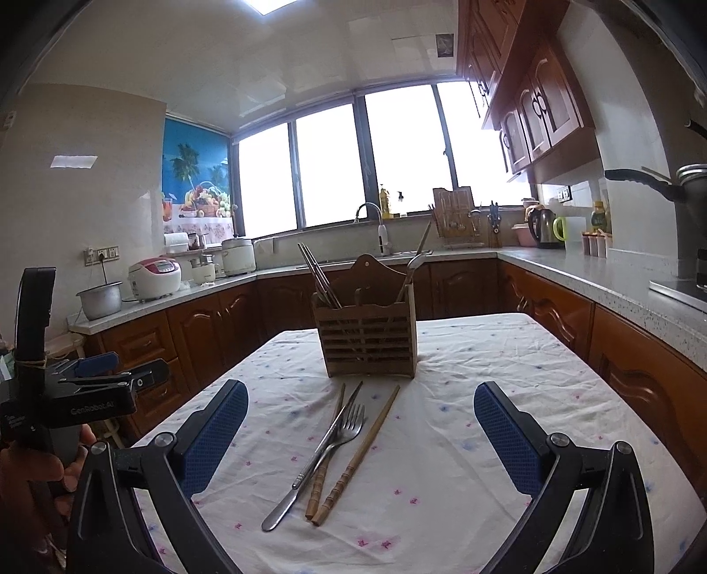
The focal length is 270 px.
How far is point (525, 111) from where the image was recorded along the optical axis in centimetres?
94.1

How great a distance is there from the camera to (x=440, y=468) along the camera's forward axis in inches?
8.28

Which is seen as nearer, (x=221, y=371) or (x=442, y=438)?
(x=442, y=438)

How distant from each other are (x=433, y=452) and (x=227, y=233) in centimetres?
255.3

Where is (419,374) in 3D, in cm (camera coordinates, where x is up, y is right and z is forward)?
(-11.0, 9.2, 39.7)

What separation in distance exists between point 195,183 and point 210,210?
0.961ft

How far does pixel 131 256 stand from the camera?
4.023ft

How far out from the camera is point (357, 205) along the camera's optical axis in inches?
83.43

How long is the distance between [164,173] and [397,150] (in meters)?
1.846

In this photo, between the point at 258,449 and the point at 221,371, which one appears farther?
the point at 221,371

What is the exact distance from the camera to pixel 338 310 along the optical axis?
401mm

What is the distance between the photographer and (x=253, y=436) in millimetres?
286

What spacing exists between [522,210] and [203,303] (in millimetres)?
2038

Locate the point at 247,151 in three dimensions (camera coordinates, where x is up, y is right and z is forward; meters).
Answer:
(1.507, -1.110, 2.247)

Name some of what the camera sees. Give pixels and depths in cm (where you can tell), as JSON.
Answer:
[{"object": "floral tablecloth", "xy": [464, 424], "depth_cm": 26.4}, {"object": "kettle", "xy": [544, 228], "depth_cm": 120.1}, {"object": "slatted wooden utensil holder", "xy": [368, 340], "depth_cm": 40.2}, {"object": "metal fork", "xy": [329, 451], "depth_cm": 25.2}, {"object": "grey counter", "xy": [597, 274]}]

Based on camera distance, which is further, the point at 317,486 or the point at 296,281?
the point at 296,281

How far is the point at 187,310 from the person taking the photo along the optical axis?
3.690 feet

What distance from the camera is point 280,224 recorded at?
2.330 m
